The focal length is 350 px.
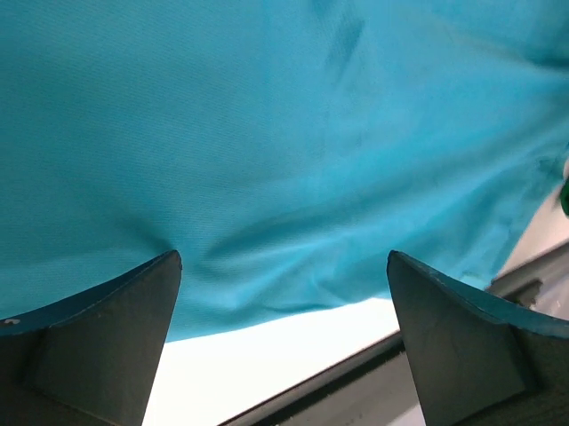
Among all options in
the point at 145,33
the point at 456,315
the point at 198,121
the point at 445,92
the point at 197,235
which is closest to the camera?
the point at 456,315

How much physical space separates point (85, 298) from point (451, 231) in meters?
0.284

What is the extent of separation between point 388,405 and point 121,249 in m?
0.371

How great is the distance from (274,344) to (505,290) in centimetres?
38.4

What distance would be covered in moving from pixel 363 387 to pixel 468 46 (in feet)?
0.996

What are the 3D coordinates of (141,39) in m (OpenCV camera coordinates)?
(-0.047, -0.061, 0.115)

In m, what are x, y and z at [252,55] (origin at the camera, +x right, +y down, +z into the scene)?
(-0.011, -0.065, 0.136)

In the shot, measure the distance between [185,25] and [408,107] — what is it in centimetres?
12.6

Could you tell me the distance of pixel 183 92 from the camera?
13.0cm

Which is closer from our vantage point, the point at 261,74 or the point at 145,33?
the point at 145,33

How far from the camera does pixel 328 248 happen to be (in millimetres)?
216

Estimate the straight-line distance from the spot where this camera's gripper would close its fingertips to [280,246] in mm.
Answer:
38

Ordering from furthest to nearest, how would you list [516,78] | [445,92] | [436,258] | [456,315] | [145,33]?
[436,258] → [516,78] → [445,92] → [145,33] → [456,315]

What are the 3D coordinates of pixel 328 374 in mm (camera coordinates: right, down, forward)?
(41, 133, 301)

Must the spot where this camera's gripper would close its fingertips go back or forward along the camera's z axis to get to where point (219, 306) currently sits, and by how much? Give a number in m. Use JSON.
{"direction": "forward", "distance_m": 0.039}

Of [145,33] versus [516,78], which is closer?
[145,33]

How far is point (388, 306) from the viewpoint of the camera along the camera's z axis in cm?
30.5

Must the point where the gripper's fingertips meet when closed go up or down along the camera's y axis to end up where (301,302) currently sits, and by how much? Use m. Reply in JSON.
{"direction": "down", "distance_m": 0.035}

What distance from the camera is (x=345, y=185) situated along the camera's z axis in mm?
195

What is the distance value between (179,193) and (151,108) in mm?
36

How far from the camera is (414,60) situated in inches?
7.02

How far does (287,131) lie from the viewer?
6.21 inches

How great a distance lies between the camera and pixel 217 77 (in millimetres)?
134

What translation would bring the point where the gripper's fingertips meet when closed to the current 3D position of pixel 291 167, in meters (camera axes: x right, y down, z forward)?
(0.006, -0.043, 0.018)

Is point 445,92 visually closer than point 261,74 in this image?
No

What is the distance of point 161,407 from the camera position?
8.05 inches

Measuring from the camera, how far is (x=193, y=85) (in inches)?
5.15
